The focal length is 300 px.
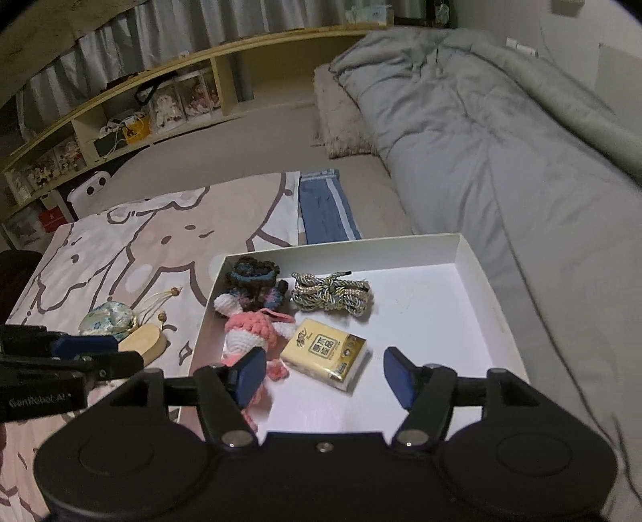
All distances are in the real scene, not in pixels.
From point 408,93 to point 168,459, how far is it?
27.03 inches

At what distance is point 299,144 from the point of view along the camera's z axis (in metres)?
0.78

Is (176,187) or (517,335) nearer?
(517,335)

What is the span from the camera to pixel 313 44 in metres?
0.98

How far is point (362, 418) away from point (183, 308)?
284 millimetres

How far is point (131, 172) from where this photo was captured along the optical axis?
2.660 ft

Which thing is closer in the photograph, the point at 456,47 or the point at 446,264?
the point at 446,264

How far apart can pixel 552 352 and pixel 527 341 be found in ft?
0.11

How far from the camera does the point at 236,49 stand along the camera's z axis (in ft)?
2.54

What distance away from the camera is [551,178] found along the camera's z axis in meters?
0.28

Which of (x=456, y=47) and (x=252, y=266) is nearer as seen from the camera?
(x=252, y=266)

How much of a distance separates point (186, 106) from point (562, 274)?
4.341ft

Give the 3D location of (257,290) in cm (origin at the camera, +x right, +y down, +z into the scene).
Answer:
(-8.2, 1.3, 34.2)

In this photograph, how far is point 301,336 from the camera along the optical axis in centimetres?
30.8

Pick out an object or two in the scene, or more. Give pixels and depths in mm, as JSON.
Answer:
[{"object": "wooden shelf", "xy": [120, 117], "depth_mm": 1011}, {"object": "wooden block", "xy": [145, 343], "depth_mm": 333}, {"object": "grey duvet", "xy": [502, 141], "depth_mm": 383}, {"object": "brocade pouch", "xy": [106, 319], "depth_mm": 331}, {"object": "yellow tissue pack", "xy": [325, 353], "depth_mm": 290}, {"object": "folded blue cloth", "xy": [325, 209], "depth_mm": 507}]

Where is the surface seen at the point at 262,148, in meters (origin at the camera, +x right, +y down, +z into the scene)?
(-0.184, -0.366, 0.774)

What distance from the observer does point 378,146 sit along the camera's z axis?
0.59 metres

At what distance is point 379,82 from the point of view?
0.58m
